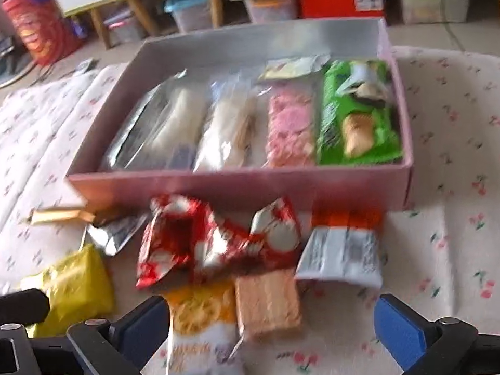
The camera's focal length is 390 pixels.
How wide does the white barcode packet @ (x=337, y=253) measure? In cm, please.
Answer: 4.4
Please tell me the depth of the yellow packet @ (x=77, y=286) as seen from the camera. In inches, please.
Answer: 8.9
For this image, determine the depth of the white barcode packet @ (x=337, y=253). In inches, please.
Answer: 8.5
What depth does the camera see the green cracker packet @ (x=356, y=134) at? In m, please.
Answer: 0.242
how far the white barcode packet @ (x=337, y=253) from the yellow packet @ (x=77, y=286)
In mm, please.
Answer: 165
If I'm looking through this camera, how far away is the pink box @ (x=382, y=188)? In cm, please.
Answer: 22.7
